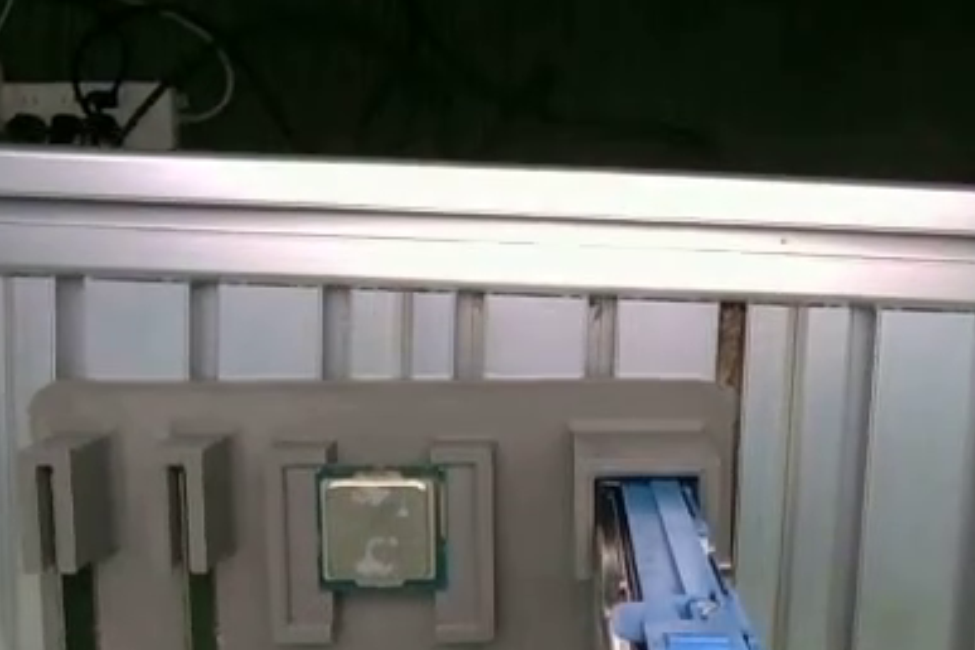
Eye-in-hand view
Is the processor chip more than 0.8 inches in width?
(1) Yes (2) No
(1) Yes
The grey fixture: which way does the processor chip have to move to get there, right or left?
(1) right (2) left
(2) left
